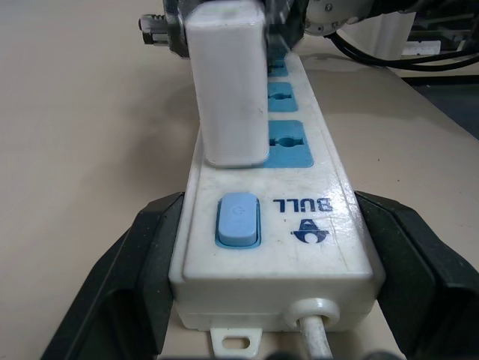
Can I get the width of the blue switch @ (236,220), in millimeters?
12 mm.
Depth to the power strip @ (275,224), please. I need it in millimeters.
87 mm.
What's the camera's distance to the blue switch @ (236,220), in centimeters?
8.5 cm.
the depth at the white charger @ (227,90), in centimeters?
8.4 cm.
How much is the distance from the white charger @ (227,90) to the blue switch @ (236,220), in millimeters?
37 mm.
